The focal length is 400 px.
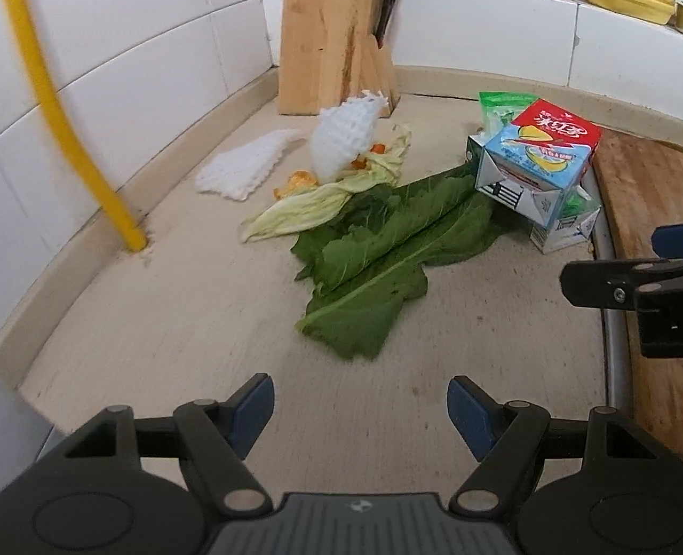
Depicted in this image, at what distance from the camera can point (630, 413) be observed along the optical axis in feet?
0.582

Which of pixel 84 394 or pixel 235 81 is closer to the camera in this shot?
pixel 84 394

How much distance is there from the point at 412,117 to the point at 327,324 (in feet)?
1.072

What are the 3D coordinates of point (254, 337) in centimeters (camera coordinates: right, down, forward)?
(-5.8, 4.0, 26.0)

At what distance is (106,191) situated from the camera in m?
0.306

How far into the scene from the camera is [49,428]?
29.6 centimetres

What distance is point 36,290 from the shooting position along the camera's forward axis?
0.888ft

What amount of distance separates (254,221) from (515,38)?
40.8cm

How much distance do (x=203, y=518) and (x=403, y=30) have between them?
0.566 meters

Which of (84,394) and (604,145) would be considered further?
(604,145)

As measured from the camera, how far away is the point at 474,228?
0.932ft

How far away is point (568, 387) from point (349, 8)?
42.2 cm

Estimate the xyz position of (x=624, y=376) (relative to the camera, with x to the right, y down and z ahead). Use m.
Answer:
(0.173, 0.060, 0.194)

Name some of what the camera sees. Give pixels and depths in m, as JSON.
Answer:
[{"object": "counter", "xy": [187, 325], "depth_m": 0.274}]

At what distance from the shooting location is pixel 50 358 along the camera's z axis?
0.874ft

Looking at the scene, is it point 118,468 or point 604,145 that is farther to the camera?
point 604,145

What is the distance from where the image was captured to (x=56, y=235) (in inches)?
11.54

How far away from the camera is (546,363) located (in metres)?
0.220
